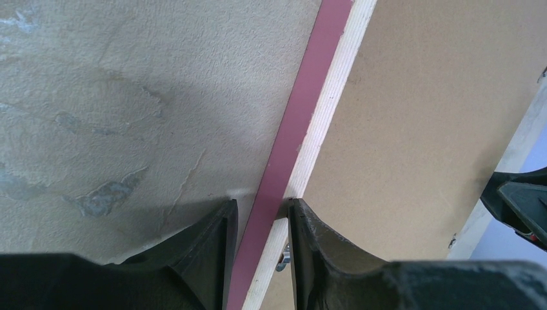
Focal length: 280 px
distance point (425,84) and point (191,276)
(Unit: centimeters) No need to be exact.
20 cm

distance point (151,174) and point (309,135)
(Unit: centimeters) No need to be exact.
8 cm

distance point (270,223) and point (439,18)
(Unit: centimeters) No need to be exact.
17 cm

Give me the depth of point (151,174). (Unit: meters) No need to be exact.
0.12 m

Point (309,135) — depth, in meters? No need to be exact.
0.14 m

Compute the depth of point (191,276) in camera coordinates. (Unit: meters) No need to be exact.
0.07 m

